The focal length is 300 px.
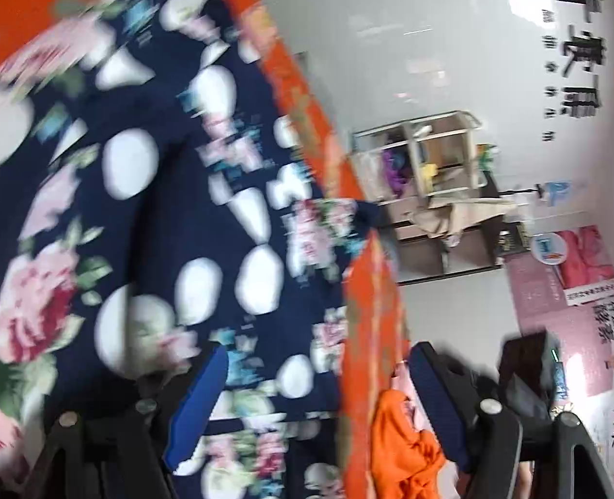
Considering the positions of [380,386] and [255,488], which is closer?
[255,488]

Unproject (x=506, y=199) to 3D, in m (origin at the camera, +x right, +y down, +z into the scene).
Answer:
(0.875, -0.232, 1.074)

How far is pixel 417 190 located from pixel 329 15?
2.839ft

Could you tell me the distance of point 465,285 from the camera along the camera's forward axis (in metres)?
1.588

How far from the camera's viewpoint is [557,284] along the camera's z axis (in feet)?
4.119

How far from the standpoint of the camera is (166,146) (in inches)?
5.42

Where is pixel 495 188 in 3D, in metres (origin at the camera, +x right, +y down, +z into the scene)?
(0.868, -0.294, 1.144)

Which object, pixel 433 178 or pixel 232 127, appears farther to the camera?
pixel 433 178

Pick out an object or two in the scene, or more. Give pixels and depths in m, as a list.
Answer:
- crumpled orange cloth (408, 465): 0.432 m

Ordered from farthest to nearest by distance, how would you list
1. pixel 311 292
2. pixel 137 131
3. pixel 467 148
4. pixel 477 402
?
pixel 467 148 > pixel 311 292 > pixel 137 131 > pixel 477 402

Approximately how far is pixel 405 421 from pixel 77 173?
60.5 cm

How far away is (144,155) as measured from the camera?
0.408ft

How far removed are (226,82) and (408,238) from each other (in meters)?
1.901

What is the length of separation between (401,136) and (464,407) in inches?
50.25

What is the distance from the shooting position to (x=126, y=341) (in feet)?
0.351

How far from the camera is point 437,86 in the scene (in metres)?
1.030

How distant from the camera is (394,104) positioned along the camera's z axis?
45.12 inches

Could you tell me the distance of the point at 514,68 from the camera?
2.769ft
